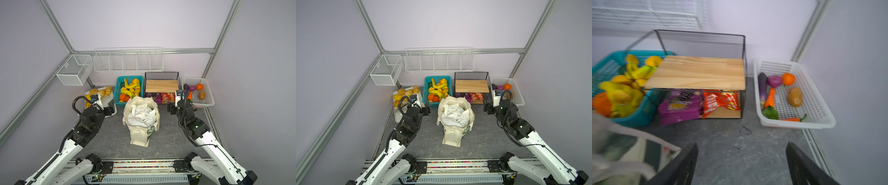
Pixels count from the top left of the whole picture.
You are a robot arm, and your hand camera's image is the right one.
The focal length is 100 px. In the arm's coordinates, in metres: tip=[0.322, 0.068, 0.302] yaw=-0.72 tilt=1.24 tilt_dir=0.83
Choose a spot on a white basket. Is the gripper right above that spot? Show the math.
White basket: pixel (797, 125)
Going straight down, the gripper lands at: (734, 182)
Error right in the image: about 0.186 m
Error up in the image: about 0.118 m
Image right, in the arm's axes = (cos(yaw), sin(yaw)) = (cos(-0.72), sin(-0.72)) = (0.752, -0.659)
Image up, in the arm's axes = (-sin(yaw), cos(yaw)) = (0.659, 0.752)
Move = error right * image right + error up * image up = 0.186 * (0.752, -0.659) + 0.118 * (0.659, 0.752) = (0.218, -0.034) m
New position = tip + move = (0.322, 0.068) + (0.218, -0.034) = (0.540, 0.034) m
Length of the move = sqrt(0.218^2 + (-0.034)^2) = 0.221 m
Lined up (within 0.02 m)? 0.221 >= 0.02, so no
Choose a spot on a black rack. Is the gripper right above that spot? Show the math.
Black rack: pixel (696, 72)
Going straight down, the gripper lands at: (734, 182)
Error right in the image: about -0.138 m
Error up in the image: about 0.246 m
Image right, in the arm's axes = (cos(yaw), sin(yaw)) = (cos(-0.72), sin(-0.72)) = (0.752, -0.659)
Image up, in the arm's axes = (-sin(yaw), cos(yaw)) = (0.659, 0.752)
Move = error right * image right + error up * image up = -0.138 * (0.752, -0.659) + 0.246 * (0.659, 0.752) = (0.058, 0.276) m
New position = tip + move = (0.322, 0.068) + (0.058, 0.276) = (0.380, 0.344) m
Length of the move = sqrt(0.058^2 + 0.276^2) = 0.282 m
Lined up (within 0.02 m)? 0.282 >= 0.02, so no
